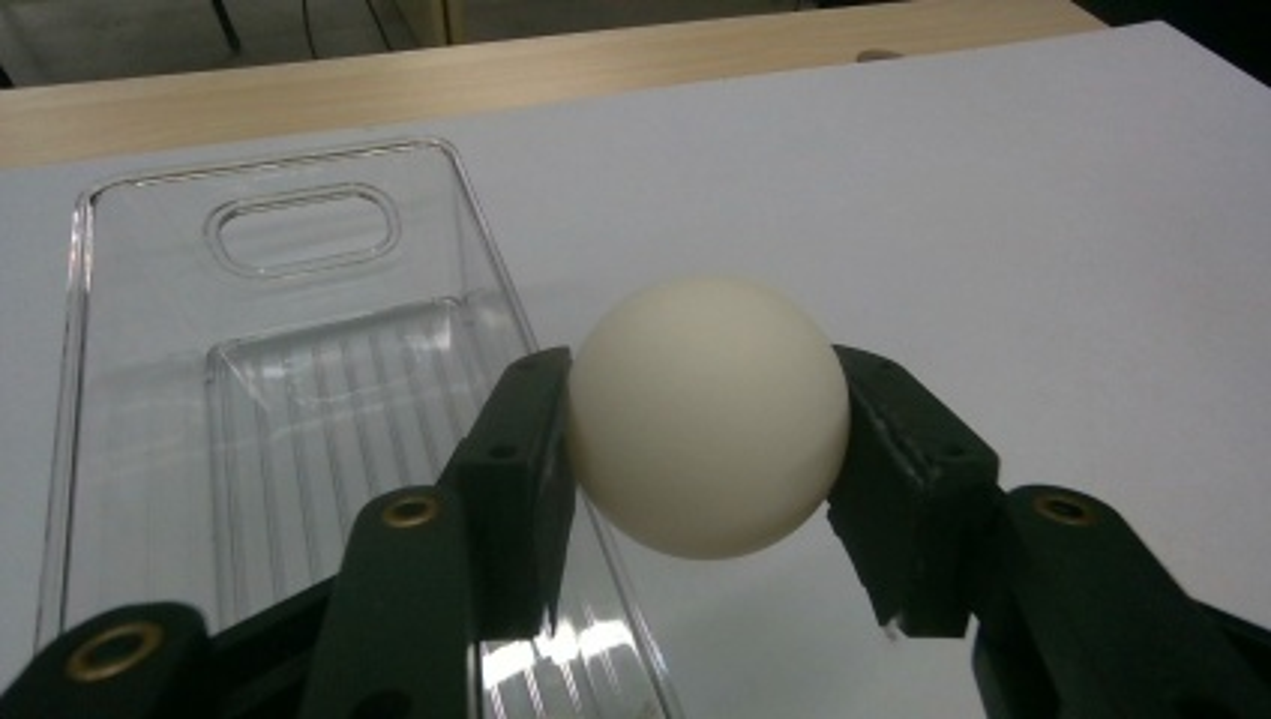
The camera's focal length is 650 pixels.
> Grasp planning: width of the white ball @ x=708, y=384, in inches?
About 1.3 in across.
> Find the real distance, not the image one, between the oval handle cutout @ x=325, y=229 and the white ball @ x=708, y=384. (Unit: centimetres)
I'd say 19.4 cm.
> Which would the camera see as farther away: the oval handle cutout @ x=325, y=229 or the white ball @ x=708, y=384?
The oval handle cutout lies farther out.
